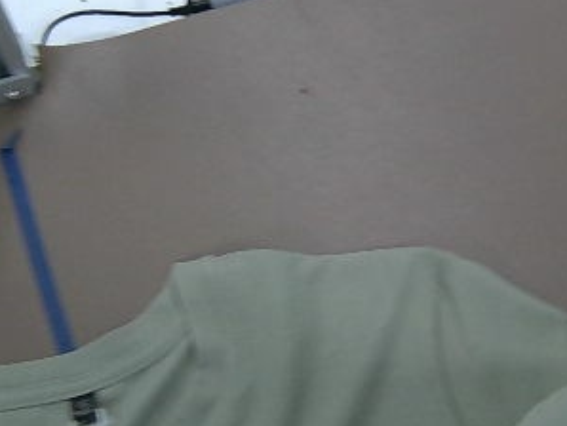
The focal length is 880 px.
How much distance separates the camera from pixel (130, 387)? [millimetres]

491

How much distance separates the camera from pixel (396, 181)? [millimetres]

543

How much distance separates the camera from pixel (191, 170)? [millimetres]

547

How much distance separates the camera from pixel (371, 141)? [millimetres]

554

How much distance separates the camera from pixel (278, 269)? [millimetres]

518

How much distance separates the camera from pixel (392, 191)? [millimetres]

541

